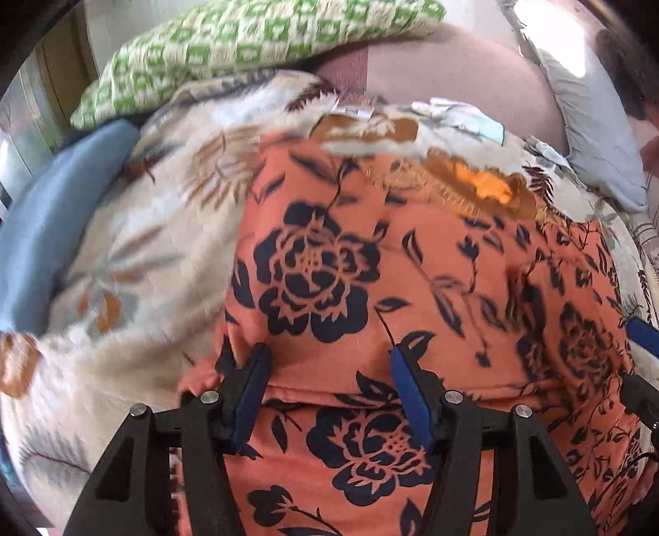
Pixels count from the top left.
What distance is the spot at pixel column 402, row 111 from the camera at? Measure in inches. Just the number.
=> 13.6
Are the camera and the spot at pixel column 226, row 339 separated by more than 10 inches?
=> no
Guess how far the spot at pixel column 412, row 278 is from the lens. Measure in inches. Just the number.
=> 6.1
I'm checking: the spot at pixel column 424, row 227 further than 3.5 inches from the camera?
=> yes
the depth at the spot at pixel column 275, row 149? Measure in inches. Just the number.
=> 5.9
